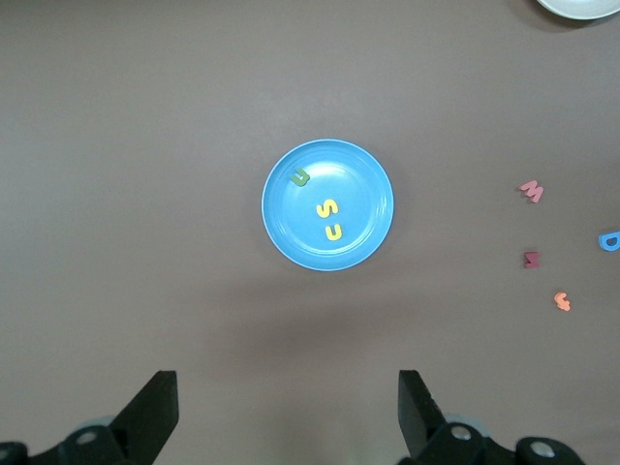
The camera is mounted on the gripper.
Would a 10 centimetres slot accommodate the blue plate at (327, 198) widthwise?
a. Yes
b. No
b. No
